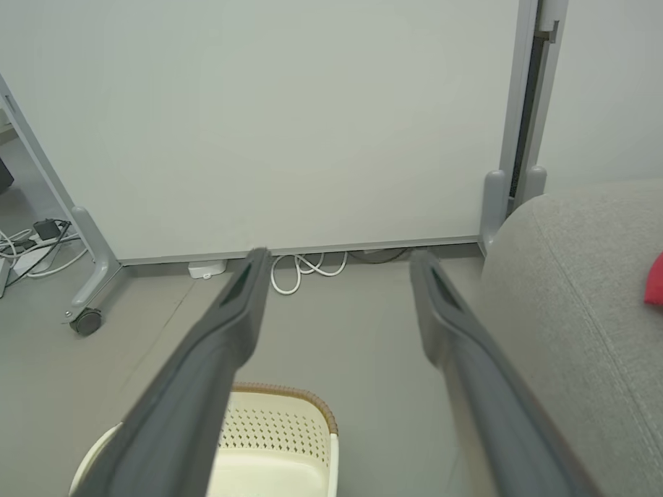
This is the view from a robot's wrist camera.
camera proximity the point at (13, 418) vs the point at (519, 248): the point at (519, 248)
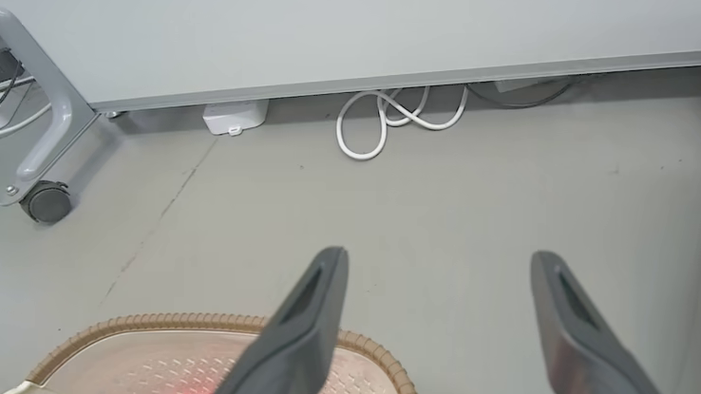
camera proximity the point at (187, 38) vs the point at (137, 120): the point at (187, 38)
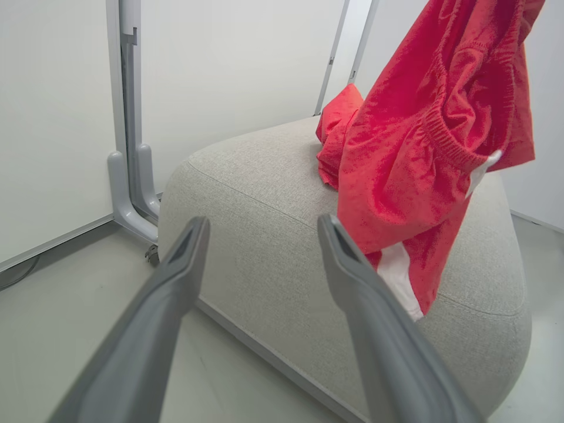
camera proximity the point at (42, 395) vs the point at (130, 76): the point at (42, 395)
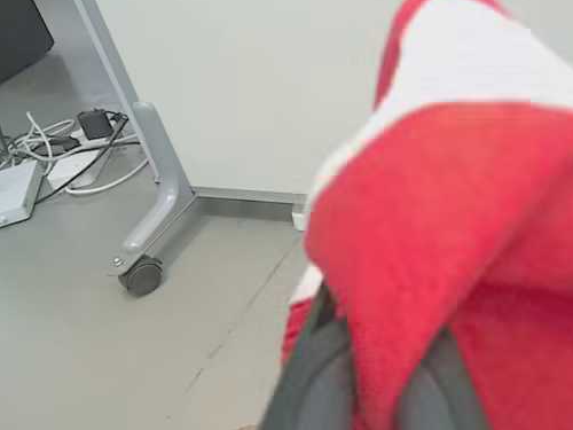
camera proximity the point at (221, 21) vs the point at (9, 68): the point at (221, 21)
